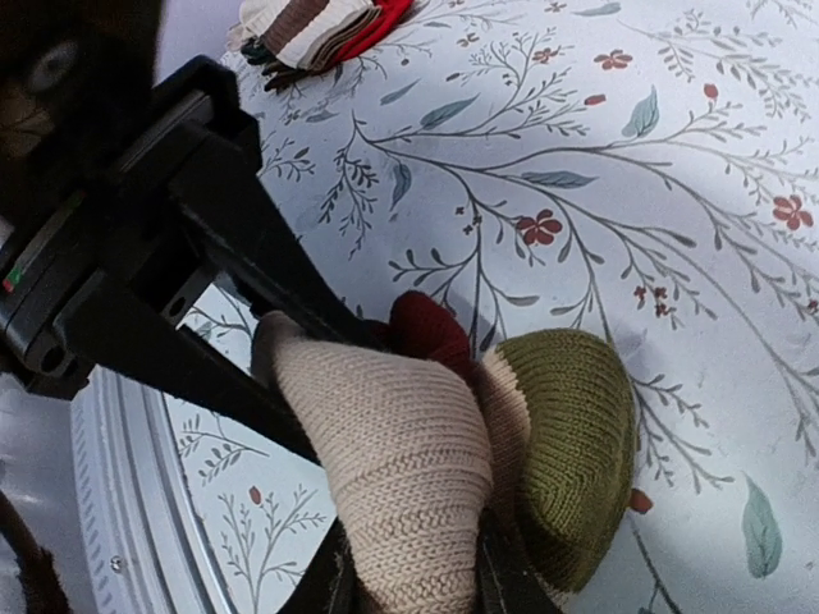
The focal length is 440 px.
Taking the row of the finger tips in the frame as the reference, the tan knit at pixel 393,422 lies above it.
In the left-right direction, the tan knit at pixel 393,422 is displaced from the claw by 5 mm to the left.
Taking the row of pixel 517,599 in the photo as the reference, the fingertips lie above it.
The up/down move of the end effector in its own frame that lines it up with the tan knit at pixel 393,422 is 35 mm up.
